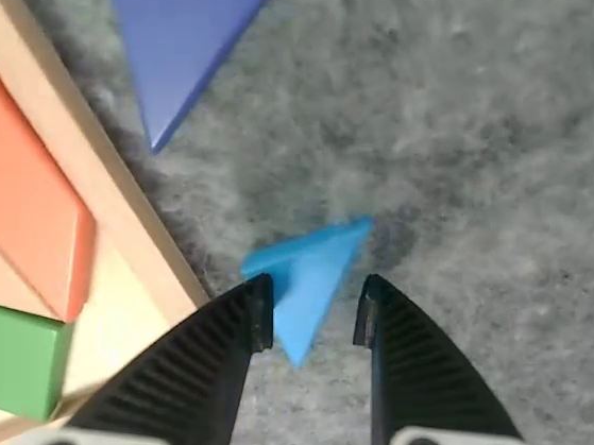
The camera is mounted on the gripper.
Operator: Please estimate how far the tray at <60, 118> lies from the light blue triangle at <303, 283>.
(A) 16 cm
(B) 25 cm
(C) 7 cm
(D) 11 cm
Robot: (C)
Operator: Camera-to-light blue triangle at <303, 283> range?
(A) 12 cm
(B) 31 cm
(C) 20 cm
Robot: (A)
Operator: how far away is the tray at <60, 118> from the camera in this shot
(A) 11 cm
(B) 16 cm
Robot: (A)
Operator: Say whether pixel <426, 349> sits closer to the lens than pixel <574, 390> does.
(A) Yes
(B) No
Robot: (A)
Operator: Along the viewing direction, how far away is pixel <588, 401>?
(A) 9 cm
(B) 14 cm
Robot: (B)
